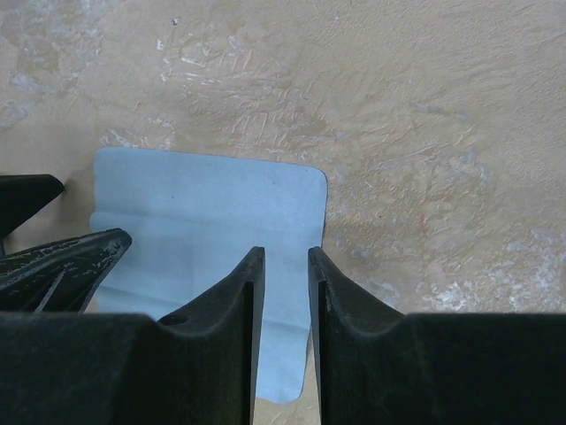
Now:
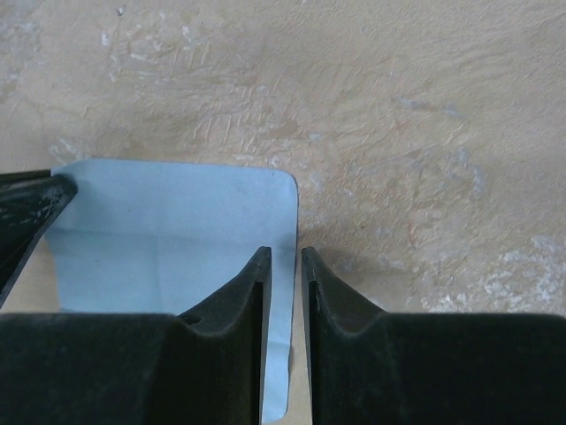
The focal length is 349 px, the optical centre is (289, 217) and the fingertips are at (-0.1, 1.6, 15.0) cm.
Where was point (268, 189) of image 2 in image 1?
[300, 183]
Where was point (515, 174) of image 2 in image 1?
[517, 172]
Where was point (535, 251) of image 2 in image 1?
[535, 242]
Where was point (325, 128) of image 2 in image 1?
[350, 127]
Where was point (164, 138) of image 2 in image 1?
[205, 132]
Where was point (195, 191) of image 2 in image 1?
[231, 181]
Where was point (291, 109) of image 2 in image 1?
[321, 109]
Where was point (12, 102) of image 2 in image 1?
[71, 96]
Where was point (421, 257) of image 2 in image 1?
[432, 245]
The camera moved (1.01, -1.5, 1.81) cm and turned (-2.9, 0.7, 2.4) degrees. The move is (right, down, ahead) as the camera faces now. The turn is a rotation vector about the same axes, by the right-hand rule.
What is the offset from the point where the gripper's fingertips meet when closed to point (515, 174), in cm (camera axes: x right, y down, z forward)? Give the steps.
Same point in image 1: (517, 172)
Lens distortion: small
With the camera's turn undone = (517, 172) rotated by (2.9, -0.7, -2.4) degrees = (510, 145)
Parallax in y = 145 - 174 = -29 px
Pixels from centre = 145 - 217 = -72 px
Depth = (focal length * move down - pixels from centre * move ahead) / parallax = (349 * (-1.5) - (-72) * 1.81) / (-29) = (-523.5 - (-130.32)) / (-29) = -393.18 / (-29) = 13.6 cm
Right of the camera ≈ 9.0 cm
Down from the camera ≈ -1.7 cm
Offset = (right, down, depth) - fingertips = (9.0, -1.7, 13.6) - (-0.1, 1.6, 15.0) = (9.1, -3.3, -1.4) cm
Between the fingers? no
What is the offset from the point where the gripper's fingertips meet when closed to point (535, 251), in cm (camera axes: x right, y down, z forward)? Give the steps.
Same point in image 1: (535, 242)
Lens distortion: small
With the camera's turn undone = (535, 242) rotated by (2.9, -0.7, -2.4) degrees = (529, 214)
Parallax in y = 214 - 251 = -37 px
Pixels from centre = 214 - 217 = -3 px
Depth = (focal length * move down - pixels from centre * move ahead) / parallax = (349 * (-1.5) - (-3) * 1.81) / (-37) = (-523.5 - (-5.43)) / (-37) = -518.07 / (-37) = 14.0 cm
Right of the camera ≈ 10.1 cm
Down from the camera ≈ 1.4 cm
Offset = (right, down, depth) - fingertips = (10.1, 1.4, 14.0) - (-0.1, 1.6, 15.0) = (10.2, -0.2, -1.0) cm
Between the fingers? no
